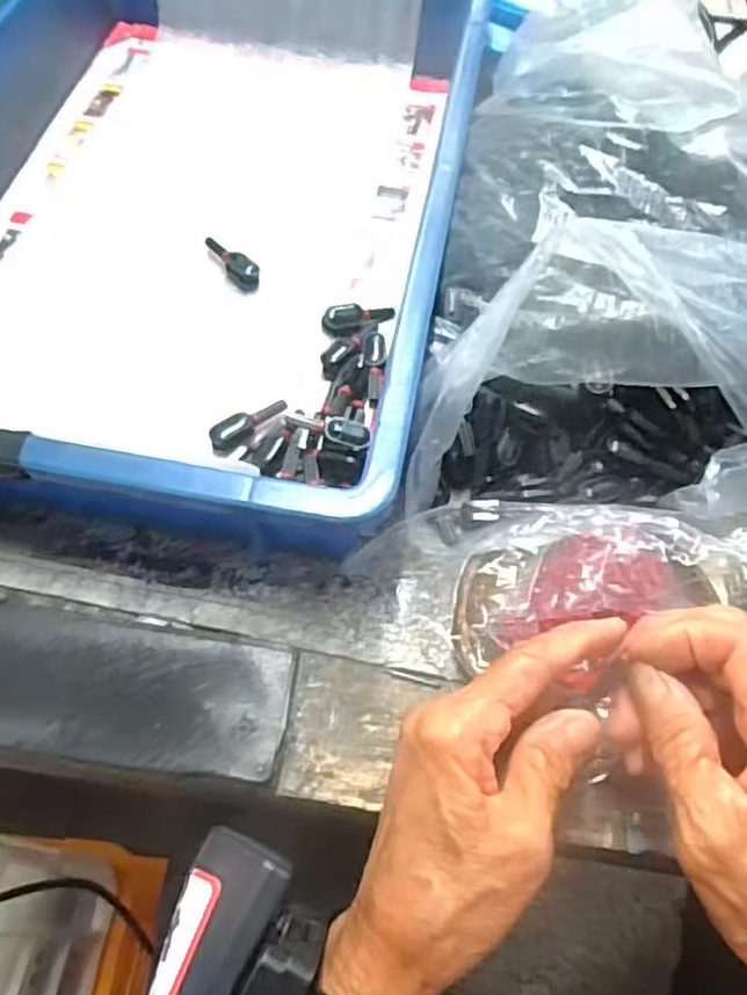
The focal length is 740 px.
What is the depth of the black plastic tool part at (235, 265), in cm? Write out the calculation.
Edges: (207, 237), (258, 288)
True size: about 4.2 cm
Size in pixels = sqrt((258 - 207)^2 + (288 - 237)^2) = 72 px
Distance from the camera = focal length * true size / size in pixels = 740 * 4.2 / 72 = 43.2 cm
